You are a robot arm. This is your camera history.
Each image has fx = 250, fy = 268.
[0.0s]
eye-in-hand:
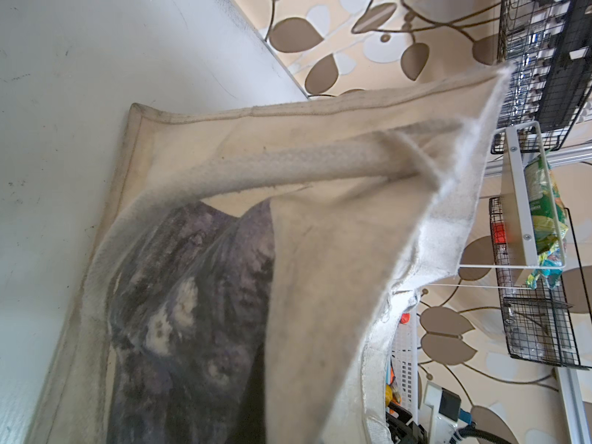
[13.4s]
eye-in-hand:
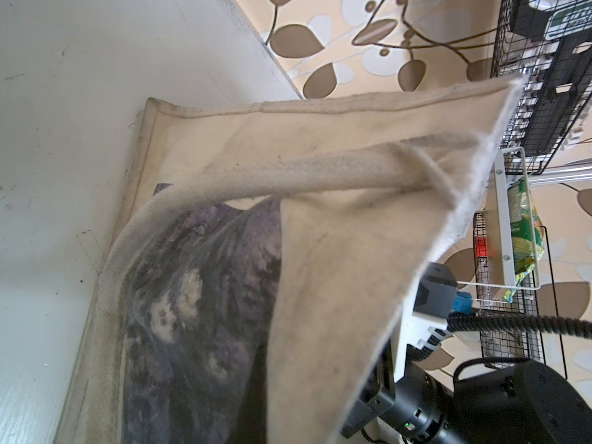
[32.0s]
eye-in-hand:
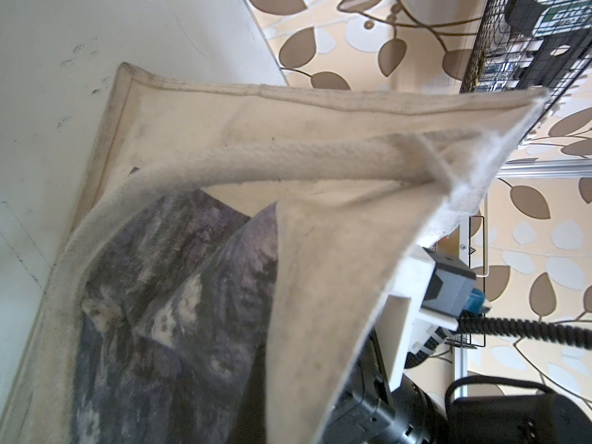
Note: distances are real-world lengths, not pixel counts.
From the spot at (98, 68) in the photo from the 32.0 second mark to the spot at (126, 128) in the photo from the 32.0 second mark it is 49 mm.
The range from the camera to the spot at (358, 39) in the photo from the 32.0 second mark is 476 mm.
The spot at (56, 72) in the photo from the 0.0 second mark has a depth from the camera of 203 mm.
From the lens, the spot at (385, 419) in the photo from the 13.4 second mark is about 220 mm away.
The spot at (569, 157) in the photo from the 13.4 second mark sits 712 mm from the camera.
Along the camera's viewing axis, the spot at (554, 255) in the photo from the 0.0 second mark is 376 mm out.
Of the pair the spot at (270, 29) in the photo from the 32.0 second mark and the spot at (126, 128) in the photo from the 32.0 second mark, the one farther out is the spot at (270, 29) in the photo from the 32.0 second mark.
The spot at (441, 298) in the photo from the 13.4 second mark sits 189 mm from the camera.
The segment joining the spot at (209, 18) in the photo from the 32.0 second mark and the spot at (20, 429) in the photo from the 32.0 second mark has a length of 440 mm.
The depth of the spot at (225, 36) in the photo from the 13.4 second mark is 373 mm.
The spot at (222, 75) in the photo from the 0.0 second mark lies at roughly 365 mm from the camera.
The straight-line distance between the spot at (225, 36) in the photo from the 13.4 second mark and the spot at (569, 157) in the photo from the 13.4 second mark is 902 mm.
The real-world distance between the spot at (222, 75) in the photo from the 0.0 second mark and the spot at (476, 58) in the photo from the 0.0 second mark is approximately 484 mm.
